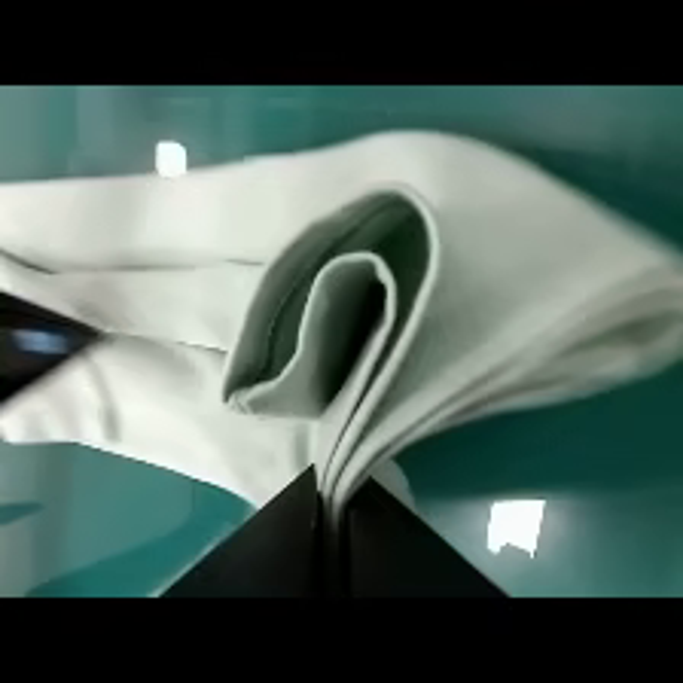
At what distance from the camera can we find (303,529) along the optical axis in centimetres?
12.8

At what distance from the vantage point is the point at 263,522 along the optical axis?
130mm

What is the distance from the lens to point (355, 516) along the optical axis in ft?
0.441

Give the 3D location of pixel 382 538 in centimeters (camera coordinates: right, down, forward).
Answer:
(1.5, 2.8, 12.3)

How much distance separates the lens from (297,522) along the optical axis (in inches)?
5.14

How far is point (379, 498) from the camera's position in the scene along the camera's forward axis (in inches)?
5.55

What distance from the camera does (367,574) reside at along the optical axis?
11.1 centimetres

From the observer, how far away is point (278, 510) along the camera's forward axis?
0.136 meters

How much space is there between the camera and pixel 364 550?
0.120m

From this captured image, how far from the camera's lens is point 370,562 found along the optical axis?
0.115 meters
